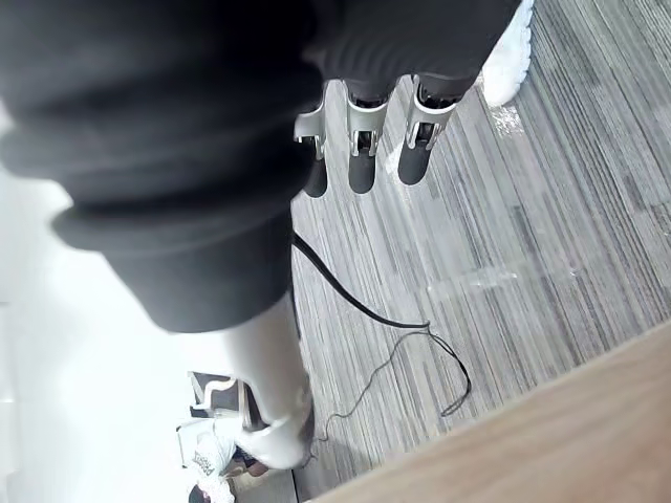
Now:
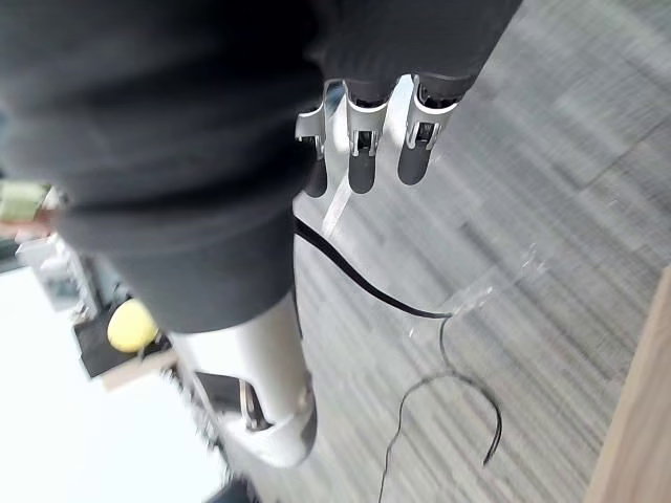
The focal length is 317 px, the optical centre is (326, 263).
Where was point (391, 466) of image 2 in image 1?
[373, 384]
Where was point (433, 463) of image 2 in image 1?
[408, 397]
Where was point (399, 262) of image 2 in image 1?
[444, 222]
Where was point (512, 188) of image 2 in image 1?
[579, 185]
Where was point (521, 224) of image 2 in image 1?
[571, 224]
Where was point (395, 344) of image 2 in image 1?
[413, 293]
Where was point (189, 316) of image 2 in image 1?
on the gripper
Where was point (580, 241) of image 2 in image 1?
[619, 260]
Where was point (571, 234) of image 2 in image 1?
[614, 250]
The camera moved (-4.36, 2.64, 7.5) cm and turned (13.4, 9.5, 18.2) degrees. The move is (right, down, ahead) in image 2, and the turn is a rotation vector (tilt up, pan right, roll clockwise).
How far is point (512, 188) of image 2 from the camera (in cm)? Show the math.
In image 1: (579, 185)
Lens distortion: small
Corrected for the turn = (579, 185) rotated by (-13.4, -9.5, -18.2) degrees = (474, 207)
Parallax in x = 474 - 512 = -38 px
Pixels from centre = 474 - 326 = 148 px
Depth = (focal length · move right - pixels from centre · move ahead) / parallax = (317 · (-4.36) - 148 · 7.5) / (-38) = (-1382.12 - 1110) / (-38) = -2492.12 / (-38) = 65.6 cm
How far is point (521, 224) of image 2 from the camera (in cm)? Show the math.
In image 1: (571, 224)
Lens distortion: small
Corrected for the turn = (571, 224) rotated by (-13.4, -9.5, -18.2) degrees = (482, 240)
Parallax in x = 482 - 521 = -39 px
Pixels from centre = 482 - 326 = 156 px
Depth = (focal length · move right - pixels from centre · move ahead) / parallax = (317 · (-4.36) - 156 · 7.5) / (-39) = (-1382.12 - 1170) / (-39) = -2552.12 / (-39) = 65.4 cm
